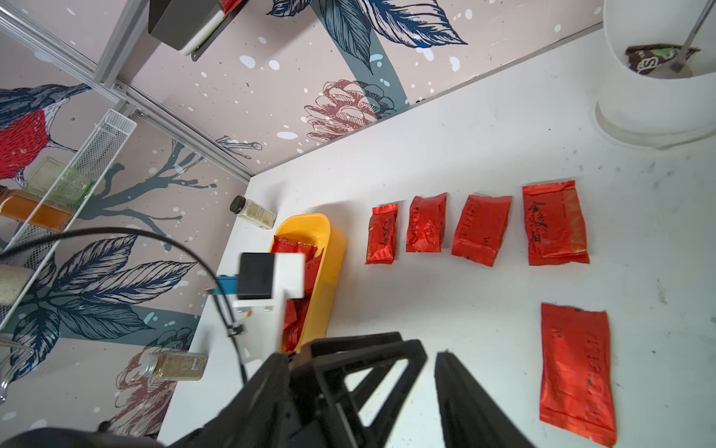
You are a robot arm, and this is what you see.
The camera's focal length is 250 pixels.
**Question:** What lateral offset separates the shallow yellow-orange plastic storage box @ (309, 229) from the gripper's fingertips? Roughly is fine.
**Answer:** Roughly 11 cm left.

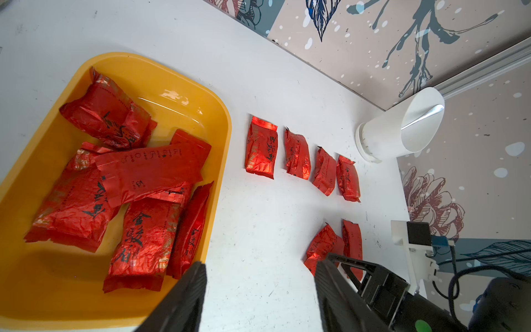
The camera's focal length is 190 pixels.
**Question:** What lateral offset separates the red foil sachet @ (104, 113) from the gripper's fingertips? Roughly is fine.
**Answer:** Roughly 17 cm left.

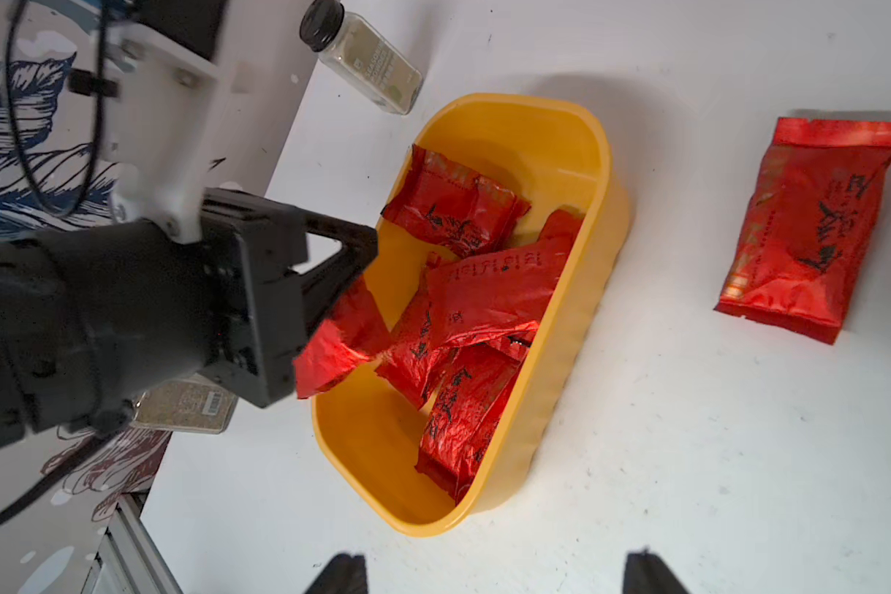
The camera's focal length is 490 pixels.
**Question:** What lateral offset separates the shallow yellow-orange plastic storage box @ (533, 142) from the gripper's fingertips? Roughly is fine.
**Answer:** Roughly 3 cm right.

